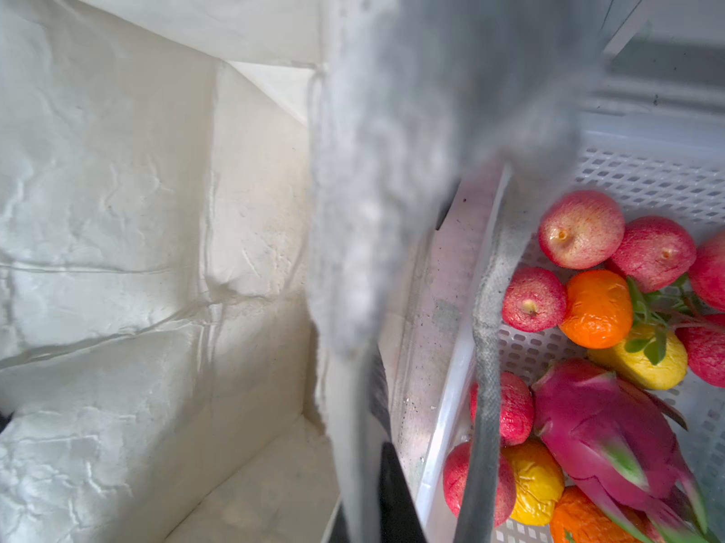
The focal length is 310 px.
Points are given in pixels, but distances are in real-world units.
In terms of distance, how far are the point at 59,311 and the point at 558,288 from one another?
32.3cm

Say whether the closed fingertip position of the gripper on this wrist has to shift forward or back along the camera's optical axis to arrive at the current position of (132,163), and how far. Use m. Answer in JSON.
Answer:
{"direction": "forward", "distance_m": 0.054}

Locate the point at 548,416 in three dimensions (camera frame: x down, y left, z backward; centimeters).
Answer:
(11.3, -15.6, -24.6)

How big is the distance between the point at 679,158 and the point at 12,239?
1.137 ft

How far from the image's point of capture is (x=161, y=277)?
0.179m

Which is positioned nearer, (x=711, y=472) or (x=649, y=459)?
(x=649, y=459)

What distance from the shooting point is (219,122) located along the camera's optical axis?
176mm

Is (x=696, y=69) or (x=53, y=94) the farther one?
(x=696, y=69)

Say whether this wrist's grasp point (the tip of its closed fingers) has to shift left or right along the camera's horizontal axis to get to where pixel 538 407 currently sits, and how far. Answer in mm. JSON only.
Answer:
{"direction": "right", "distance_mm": 153}

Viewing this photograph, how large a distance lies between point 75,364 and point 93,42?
0.462ft

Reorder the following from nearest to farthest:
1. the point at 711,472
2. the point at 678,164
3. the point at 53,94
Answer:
1. the point at 53,94
2. the point at 678,164
3. the point at 711,472

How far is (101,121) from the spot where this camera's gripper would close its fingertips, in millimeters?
157

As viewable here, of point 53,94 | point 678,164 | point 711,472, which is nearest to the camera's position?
point 53,94

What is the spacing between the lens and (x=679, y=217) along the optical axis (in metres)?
0.247

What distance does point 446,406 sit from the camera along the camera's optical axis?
229 mm

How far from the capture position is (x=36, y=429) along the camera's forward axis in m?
0.148

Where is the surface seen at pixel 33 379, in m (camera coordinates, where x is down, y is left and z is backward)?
(0.048, 0.156, -0.149)

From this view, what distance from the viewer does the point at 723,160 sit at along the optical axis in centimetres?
18.0

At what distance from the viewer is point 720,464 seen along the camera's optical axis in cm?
24.3

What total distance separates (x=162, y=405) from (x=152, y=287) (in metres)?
0.072

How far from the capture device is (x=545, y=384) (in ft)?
0.843

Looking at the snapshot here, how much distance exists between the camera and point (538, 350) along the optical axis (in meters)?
0.302

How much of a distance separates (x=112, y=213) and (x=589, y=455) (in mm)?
332

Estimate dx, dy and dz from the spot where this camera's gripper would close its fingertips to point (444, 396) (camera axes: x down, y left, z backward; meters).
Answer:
(0.036, -0.061, -0.137)

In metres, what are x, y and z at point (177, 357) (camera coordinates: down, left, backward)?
(0.053, 0.119, -0.200)

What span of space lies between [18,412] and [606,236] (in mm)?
367

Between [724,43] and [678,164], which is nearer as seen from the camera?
[678,164]
